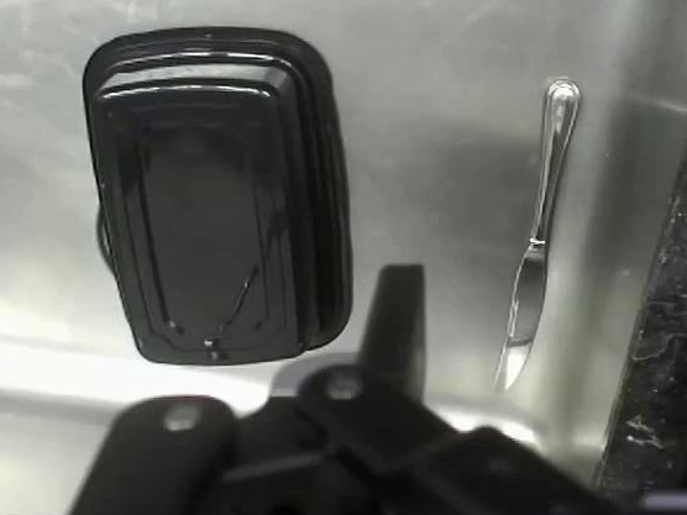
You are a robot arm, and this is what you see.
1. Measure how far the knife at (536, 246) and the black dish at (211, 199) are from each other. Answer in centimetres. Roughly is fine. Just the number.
21
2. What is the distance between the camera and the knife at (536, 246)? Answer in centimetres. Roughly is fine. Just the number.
59
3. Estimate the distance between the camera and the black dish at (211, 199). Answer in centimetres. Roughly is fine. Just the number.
57
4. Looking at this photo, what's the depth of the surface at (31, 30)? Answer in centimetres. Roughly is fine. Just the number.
57
